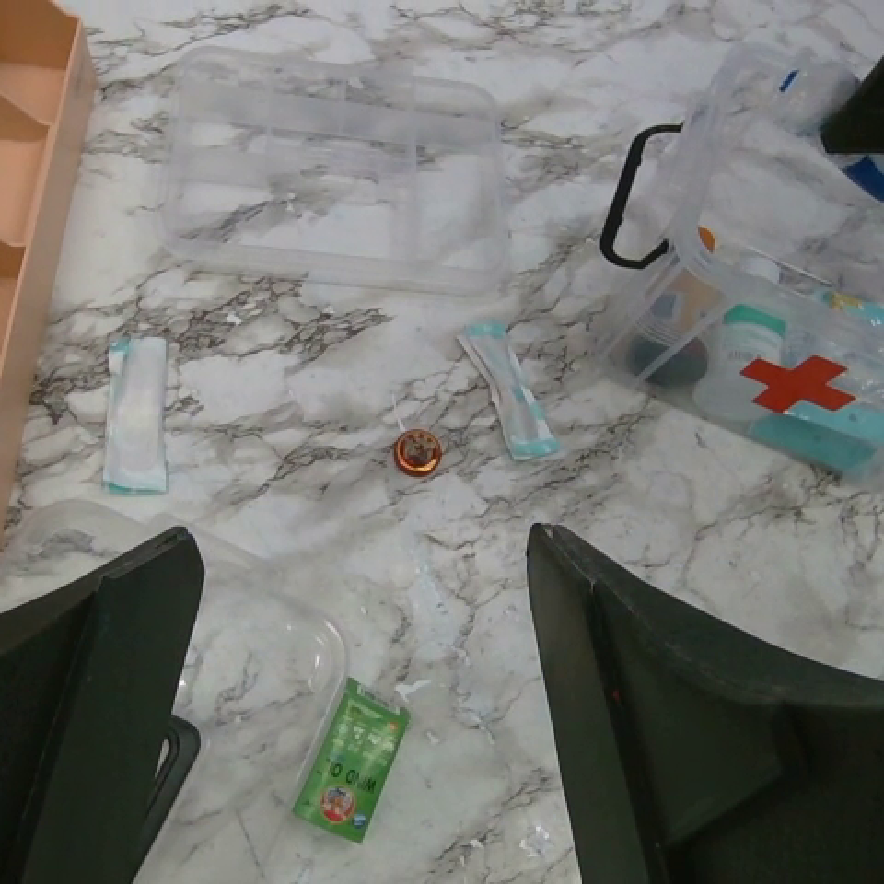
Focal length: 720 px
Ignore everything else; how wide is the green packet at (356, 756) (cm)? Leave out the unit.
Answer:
3.1
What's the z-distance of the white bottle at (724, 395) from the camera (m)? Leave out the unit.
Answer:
0.414
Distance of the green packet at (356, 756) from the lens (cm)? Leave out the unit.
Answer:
32.1
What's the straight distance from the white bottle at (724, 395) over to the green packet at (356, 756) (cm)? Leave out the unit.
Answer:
28.2
